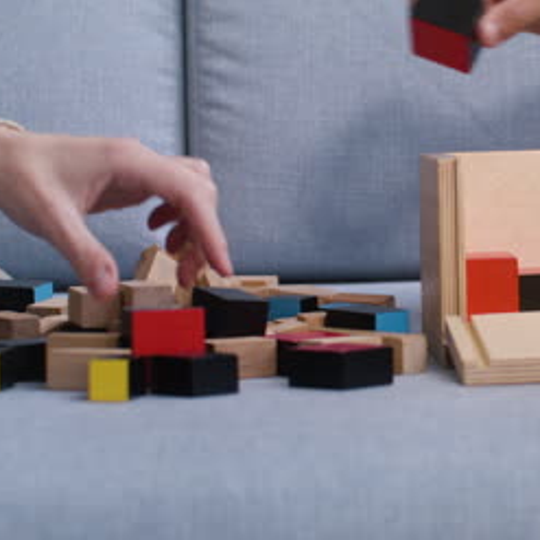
| the blue wooden block near (366, 318) real-world length (centimetres) | 5 |
| the red wooden block near (167, 333) estimated length (centimetres) | 4 |
| point-to-point distance the red wooden block near (167, 333)–the black wooden block near (339, 366) (centimetres) | 10 |
| the red wooden block near (167, 333) observed depth (centimetres) | 92 |
